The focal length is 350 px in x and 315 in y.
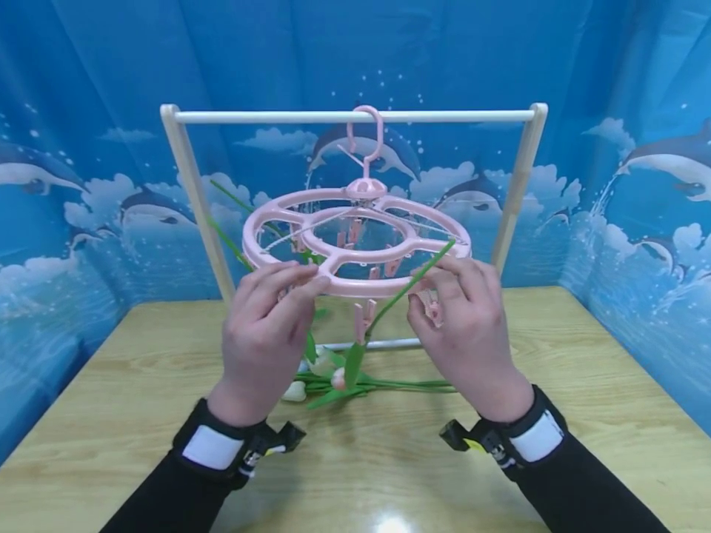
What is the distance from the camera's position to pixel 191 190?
1.468ft

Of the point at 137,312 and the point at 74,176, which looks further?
the point at 137,312

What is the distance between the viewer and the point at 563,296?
801 millimetres

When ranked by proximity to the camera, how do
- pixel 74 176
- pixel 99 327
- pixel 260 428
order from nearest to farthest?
pixel 260 428
pixel 74 176
pixel 99 327

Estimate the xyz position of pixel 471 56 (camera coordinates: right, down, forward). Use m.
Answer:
(0.167, -0.333, 0.497)

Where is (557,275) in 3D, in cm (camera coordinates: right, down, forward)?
(47.9, 2.4, 80.9)

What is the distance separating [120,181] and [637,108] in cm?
82.7

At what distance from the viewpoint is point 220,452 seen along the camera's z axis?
0.328 m

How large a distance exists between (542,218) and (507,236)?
24.2 cm

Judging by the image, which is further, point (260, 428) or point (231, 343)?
point (260, 428)

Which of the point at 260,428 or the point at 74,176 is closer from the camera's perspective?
the point at 260,428

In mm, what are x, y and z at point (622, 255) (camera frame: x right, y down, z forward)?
(497, -23, 629)

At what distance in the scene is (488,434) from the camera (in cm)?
33.3

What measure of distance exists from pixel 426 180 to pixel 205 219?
37.2 centimetres

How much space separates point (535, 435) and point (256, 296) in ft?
0.958

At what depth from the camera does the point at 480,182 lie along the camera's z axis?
2.039ft

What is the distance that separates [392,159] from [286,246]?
9.48 inches

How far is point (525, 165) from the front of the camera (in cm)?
44.0

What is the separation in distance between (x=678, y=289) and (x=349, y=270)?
1.724 ft

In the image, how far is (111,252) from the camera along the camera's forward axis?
0.706 m

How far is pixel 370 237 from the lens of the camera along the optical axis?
0.694 metres

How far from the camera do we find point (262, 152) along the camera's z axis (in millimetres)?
591

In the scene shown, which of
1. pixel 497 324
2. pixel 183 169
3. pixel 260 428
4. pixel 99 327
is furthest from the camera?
pixel 99 327
